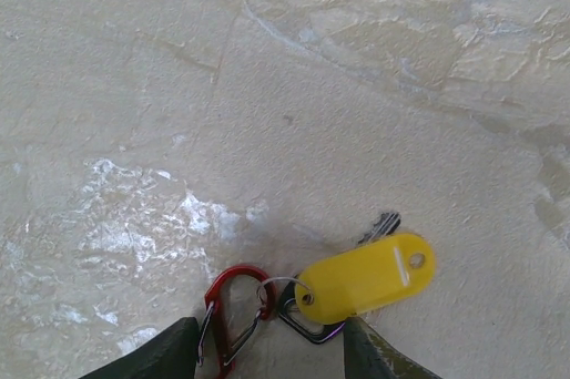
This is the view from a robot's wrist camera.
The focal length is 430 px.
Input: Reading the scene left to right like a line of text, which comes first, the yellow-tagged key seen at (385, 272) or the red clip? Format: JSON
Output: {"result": "the red clip"}
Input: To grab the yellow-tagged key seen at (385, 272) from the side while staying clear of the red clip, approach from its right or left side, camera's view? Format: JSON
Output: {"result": "right"}
